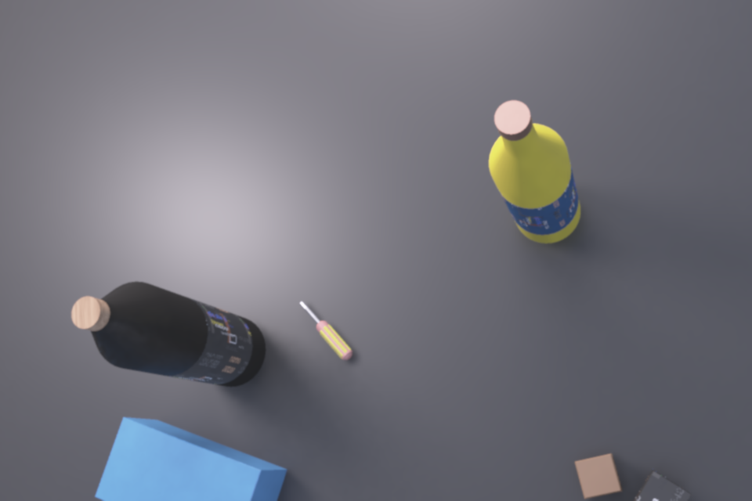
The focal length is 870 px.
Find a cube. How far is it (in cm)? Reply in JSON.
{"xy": [598, 476], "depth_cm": 90.0}
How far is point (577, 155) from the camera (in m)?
1.021
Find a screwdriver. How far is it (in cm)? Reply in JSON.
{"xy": [330, 335], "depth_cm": 104.1}
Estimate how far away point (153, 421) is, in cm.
107.2
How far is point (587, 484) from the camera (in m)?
0.901
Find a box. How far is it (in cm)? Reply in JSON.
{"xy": [182, 467], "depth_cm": 98.9}
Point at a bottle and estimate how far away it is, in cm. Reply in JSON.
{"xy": [171, 335], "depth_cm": 86.2}
